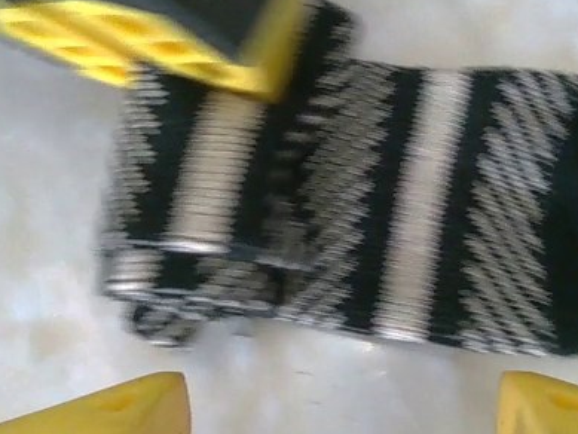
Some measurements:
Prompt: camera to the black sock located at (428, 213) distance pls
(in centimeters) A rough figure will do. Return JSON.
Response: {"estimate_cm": 15}

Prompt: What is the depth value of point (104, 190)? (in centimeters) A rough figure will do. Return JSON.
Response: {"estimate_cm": 18}

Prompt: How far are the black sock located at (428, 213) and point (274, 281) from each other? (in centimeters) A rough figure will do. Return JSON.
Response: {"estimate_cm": 4}

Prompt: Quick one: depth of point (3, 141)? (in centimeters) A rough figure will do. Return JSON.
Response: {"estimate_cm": 19}

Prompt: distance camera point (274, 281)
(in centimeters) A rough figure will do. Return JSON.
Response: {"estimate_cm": 15}

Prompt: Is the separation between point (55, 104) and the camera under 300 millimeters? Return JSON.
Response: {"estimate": true}

